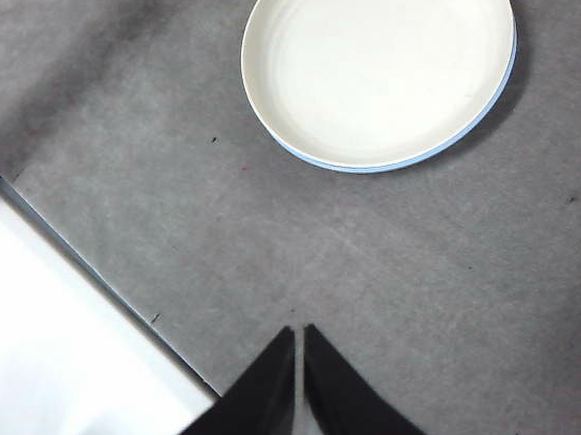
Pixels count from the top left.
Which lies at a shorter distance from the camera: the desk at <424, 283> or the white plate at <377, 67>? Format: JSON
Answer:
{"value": "desk"}
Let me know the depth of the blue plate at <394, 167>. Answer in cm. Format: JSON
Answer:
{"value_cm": 33.6}
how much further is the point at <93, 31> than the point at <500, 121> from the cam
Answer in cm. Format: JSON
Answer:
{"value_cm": 16.1}
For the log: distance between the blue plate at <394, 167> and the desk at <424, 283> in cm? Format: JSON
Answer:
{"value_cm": 8.4}
